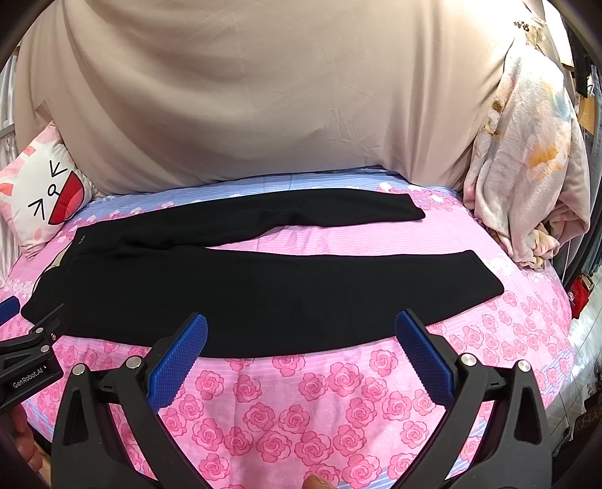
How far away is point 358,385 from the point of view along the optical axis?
19.5 centimetres

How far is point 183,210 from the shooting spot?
448mm

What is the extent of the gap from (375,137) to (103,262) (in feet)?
2.036

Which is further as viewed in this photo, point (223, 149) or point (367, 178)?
point (367, 178)

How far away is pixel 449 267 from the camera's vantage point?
0.311 metres

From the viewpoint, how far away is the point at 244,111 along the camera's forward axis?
15.44 inches

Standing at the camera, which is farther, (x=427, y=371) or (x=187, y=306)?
(x=187, y=306)

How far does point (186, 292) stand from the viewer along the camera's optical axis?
27.9 centimetres

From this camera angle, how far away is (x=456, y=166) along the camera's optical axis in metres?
0.494

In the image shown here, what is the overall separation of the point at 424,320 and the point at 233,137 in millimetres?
470

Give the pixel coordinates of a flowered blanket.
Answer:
(527, 169)

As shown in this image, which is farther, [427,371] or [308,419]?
[308,419]

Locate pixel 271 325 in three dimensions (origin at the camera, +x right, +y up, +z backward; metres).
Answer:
(-0.032, -0.090, -0.249)

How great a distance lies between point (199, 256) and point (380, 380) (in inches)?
11.73

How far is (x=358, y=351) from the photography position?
0.227 m

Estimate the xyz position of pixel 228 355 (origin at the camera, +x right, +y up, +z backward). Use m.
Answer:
(-0.075, -0.115, -0.218)

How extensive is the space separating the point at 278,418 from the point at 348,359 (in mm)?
95

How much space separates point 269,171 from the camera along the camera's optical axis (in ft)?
1.793
